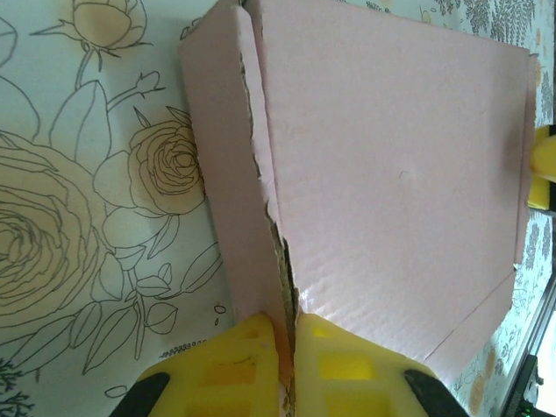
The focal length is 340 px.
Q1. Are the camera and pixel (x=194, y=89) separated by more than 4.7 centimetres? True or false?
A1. True

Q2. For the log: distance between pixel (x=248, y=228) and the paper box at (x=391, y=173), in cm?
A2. 5.6

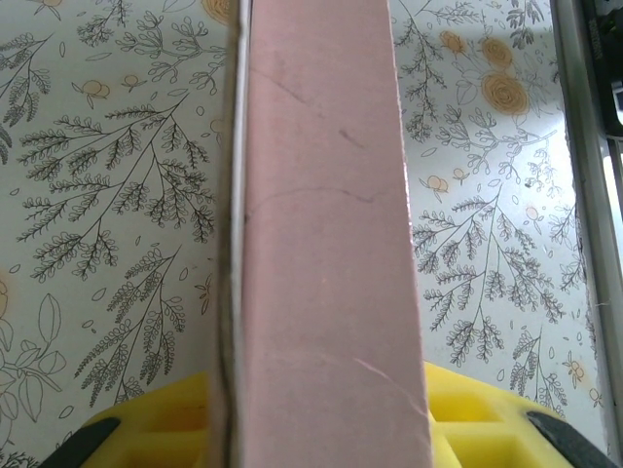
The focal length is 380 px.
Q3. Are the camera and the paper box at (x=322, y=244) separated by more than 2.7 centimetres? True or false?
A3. True

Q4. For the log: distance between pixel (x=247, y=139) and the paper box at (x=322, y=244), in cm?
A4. 2.1

